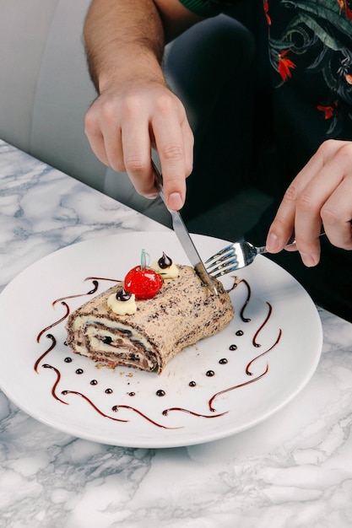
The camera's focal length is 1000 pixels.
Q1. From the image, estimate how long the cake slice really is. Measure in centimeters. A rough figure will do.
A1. 12 cm

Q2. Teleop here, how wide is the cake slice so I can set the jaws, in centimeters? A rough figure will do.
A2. 7 cm

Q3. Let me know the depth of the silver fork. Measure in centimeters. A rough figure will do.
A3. 73 cm

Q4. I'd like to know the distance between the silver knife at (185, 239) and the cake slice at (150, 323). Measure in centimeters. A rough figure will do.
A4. 7 cm

